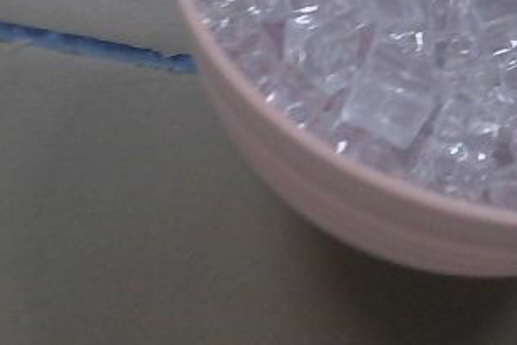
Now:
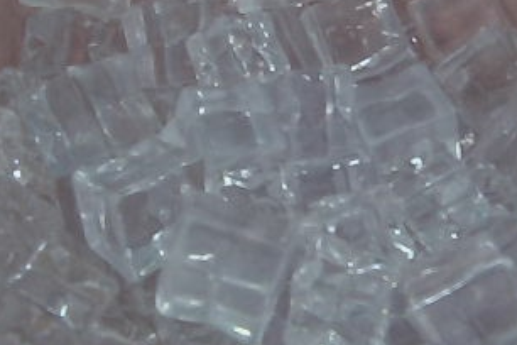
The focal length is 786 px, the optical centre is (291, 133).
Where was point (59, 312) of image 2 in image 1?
[298, 104]
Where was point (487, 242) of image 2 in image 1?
out of view
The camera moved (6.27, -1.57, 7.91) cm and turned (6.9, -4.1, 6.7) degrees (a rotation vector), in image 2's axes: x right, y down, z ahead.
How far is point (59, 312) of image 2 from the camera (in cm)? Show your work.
Match in image 1: (298, 104)
Lens distortion: small
Corrected for the turn = (298, 104) rotated by (-6.9, 4.1, -6.7) degrees = (357, 195)
Parallax in x = 357 - 59 = 298 px
Pixels from centre = 357 - 291 = 66 px
Depth = (focal length * move right - pixels from centre * move ahead) / parallax = (786 * 6.27 - 66 * 7.91) / 298 = (4928.22 - 522.06) / 298 = 4406.16 / 298 = 14.8 cm
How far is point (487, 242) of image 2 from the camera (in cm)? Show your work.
Match in image 1: out of view, so can't triangulate
Depth ~ 17.3 cm
